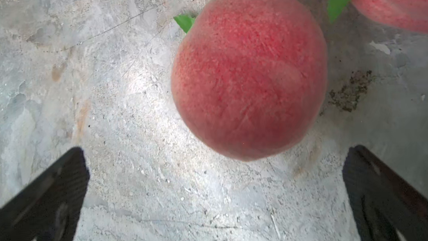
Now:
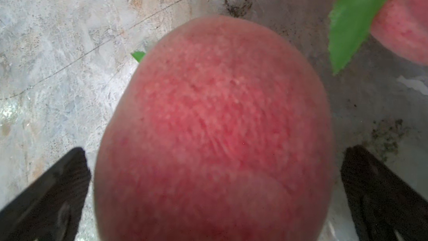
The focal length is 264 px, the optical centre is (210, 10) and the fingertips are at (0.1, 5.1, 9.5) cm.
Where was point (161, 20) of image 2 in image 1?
out of view
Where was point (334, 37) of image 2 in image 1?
[330, 2]
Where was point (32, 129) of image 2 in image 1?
[80, 76]
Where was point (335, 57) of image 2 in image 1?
[331, 12]
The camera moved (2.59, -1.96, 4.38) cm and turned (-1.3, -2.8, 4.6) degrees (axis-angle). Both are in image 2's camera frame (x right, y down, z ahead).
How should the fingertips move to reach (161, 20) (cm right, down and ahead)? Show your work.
Same point in image 1: out of view, so can't triangulate
Estimated depth ≈ 14.5 cm
Right of the camera = (x - centre x) · depth / focal length = (161 - 210) · 14.5 / 264 = -2.7 cm
Down from the camera = (y - centre y) · depth / focal length = (20 - 10) · 14.5 / 264 = 0.5 cm
From the fingertips = (right, down, depth) - fingertips = (-2.7, 0.5, 14.5) - (0.1, 5.1, 9.5) = (-2.8, -4.6, 5.0) cm
Between the fingers? no
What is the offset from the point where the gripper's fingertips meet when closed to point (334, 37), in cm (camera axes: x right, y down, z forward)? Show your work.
Same point in image 1: (330, 2)
Lens distortion: small
Corrected for the turn = (330, 2) rotated by (1.3, 2.8, -4.6) degrees = (345, -15)
Disparity in y = -15 - 37 = -52 px
Pixels from centre = -15 - 10 = -25 px
Depth = (focal length · move down - pixels from centre · move ahead) / disparity = (264 · (-1.96) - (-25) · 4.38) / (-52) = (-517.44 - (-109.5)) / (-52) = -407.94 / (-52) = 7.8 cm
Right of the camera = (x - centre x) · depth / focal length = (334 - 210) · 7.8 / 264 = 3.7 cm
Down from the camera = (y - centre y) · depth / focal length = (37 - 10) · 7.8 / 264 = 0.8 cm
From the fingertips = (right, down, depth) - fingertips = (3.7, 0.8, 7.8) - (0.1, 5.1, 9.5) = (3.6, -4.3, -1.7) cm
Between the fingers? no
